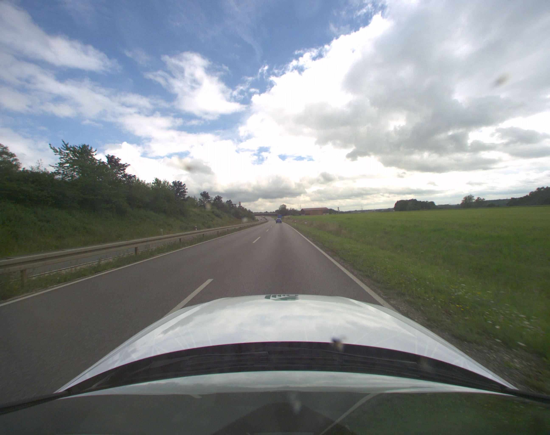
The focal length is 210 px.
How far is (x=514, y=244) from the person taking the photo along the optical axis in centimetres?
656

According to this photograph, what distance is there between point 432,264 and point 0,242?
2616cm

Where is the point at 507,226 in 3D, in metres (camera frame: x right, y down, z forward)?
(10.73, 0.49, 9.65)

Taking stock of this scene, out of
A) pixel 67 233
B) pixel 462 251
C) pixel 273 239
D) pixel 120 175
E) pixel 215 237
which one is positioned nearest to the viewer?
pixel 462 251

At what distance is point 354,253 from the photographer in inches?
322

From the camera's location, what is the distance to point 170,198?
46.7 m

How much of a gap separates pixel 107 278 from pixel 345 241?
1259 centimetres

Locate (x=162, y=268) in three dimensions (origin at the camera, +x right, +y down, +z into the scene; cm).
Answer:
(-368, 163, 652)

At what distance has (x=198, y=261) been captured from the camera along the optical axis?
742 cm

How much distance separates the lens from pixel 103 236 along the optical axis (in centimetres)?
2297

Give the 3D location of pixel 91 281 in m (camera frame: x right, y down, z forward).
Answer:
(-5.01, 1.71, 5.51)

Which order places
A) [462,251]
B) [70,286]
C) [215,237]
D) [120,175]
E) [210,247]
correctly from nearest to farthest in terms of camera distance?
[70,286] → [462,251] → [210,247] → [215,237] → [120,175]

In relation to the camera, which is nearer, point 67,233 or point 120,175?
point 67,233

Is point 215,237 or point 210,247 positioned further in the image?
point 215,237

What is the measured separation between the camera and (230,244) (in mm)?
12464

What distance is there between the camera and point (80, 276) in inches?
243

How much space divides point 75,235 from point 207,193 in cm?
5551

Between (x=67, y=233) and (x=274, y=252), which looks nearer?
(x=274, y=252)

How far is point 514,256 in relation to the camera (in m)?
6.00

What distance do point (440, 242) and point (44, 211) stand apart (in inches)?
1320

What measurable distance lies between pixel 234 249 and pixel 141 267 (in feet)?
14.0

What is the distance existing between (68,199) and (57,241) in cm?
734

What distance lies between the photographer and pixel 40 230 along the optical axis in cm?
1857
